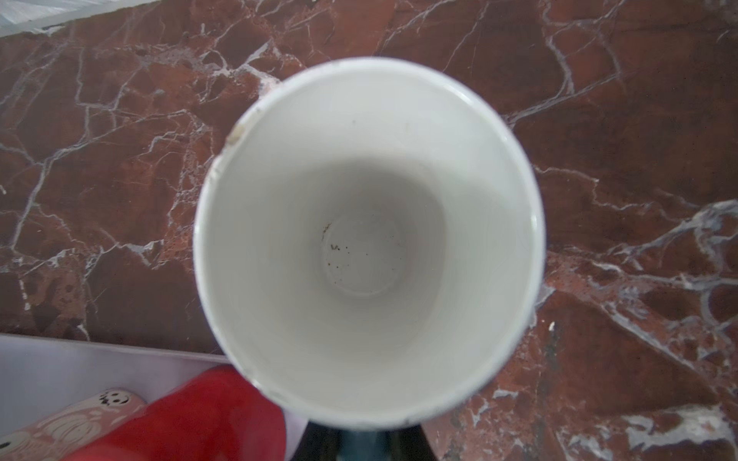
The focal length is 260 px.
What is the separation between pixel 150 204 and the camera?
0.720 feet

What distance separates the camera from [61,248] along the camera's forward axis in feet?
0.75

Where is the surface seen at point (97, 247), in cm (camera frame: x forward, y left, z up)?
(22.3, 22.6, -1.2)

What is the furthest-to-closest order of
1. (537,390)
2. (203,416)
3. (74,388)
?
(74,388), (537,390), (203,416)

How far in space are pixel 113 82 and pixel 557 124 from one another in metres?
0.37

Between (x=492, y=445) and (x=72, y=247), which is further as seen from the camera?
(x=72, y=247)

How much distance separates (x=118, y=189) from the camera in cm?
22.7

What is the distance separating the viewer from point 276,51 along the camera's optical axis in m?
0.22

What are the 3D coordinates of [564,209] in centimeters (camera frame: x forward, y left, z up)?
(16.8, -13.3, 1.4)

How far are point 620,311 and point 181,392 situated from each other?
26.6cm

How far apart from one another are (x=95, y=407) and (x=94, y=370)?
47 millimetres

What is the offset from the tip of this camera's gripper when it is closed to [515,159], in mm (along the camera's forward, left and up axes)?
(-41, -33, 65)

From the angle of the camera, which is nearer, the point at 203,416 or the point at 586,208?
the point at 203,416

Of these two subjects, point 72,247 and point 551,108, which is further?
point 72,247

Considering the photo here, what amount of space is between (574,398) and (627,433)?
0.03 metres

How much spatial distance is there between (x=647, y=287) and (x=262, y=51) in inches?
12.39

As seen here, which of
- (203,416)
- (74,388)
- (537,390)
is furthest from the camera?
(74,388)

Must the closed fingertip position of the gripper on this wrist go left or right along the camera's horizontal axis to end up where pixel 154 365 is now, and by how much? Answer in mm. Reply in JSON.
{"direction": "left", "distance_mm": 156}

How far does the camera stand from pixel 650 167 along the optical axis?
0.534 ft

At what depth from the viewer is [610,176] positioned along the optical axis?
0.544 ft

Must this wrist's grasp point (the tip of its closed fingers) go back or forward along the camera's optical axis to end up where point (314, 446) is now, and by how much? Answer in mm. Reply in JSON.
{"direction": "back", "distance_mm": 34}

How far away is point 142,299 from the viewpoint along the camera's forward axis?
21.0 centimetres

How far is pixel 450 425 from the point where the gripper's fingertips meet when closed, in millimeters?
111

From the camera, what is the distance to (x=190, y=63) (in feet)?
0.75

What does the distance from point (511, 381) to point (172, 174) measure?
292 mm

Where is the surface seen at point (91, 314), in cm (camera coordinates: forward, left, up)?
(21.7, 22.4, -6.4)

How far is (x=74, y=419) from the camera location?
0.532 ft
